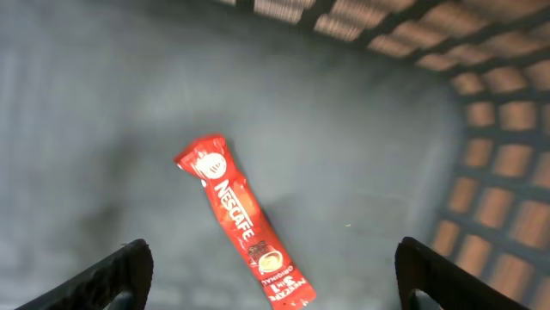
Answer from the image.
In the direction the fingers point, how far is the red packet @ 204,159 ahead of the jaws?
around 9.2 cm
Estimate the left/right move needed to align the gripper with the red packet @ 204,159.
left by 4.6 cm
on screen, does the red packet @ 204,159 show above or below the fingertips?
above
